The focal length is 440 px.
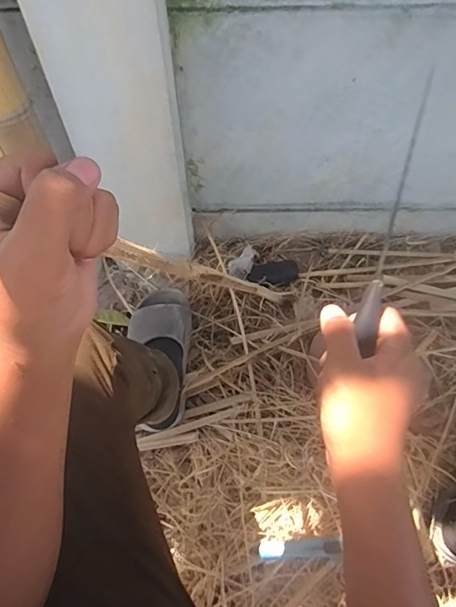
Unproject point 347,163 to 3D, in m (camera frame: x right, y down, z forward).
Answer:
(0.231, -0.269, 0.837)

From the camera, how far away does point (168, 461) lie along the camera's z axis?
2.589 ft

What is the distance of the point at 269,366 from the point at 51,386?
610 mm

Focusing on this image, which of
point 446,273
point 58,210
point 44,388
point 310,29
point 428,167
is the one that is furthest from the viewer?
point 446,273

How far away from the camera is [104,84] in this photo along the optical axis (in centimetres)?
63.8

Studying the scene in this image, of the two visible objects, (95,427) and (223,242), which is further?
(223,242)

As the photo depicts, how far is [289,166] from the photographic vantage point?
2.771ft

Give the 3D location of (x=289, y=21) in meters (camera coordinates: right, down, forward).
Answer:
(0.088, -0.405, 0.620)

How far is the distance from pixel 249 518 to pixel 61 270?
2.032 feet

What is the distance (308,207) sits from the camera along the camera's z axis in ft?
3.100

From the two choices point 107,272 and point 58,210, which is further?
point 107,272

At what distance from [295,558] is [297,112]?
28.11 inches

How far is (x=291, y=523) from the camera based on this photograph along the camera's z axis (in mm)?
693

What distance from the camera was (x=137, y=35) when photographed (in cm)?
58.2

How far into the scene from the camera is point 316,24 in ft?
2.038

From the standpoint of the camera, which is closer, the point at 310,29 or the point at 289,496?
the point at 310,29

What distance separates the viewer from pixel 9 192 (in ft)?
0.675

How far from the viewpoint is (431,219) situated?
0.958m

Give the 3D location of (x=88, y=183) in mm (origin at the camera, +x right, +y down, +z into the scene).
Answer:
(-67, -57, 208)

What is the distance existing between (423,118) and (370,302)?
22.57 inches

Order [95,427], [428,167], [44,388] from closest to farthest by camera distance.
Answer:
[44,388]
[95,427]
[428,167]

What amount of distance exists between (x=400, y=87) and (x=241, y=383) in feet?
1.912

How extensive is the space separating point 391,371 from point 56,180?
238 mm
